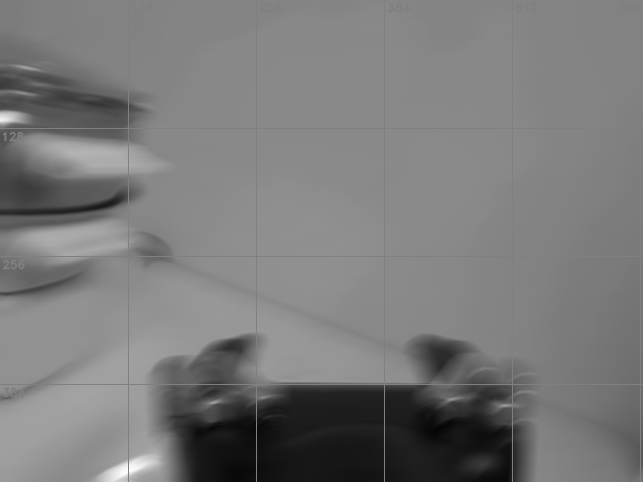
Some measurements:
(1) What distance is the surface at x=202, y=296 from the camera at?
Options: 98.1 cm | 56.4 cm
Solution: 56.4 cm
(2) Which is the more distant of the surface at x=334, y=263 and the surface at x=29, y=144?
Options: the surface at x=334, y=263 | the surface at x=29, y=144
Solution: the surface at x=334, y=263
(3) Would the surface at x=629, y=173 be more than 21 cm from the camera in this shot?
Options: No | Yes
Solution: Yes
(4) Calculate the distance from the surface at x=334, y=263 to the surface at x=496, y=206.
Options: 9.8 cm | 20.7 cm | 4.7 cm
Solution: 20.7 cm
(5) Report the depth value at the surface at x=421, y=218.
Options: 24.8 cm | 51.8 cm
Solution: 51.8 cm
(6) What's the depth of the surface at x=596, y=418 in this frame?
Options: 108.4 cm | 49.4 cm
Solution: 49.4 cm
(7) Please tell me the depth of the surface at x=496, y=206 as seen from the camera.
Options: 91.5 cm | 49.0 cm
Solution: 49.0 cm
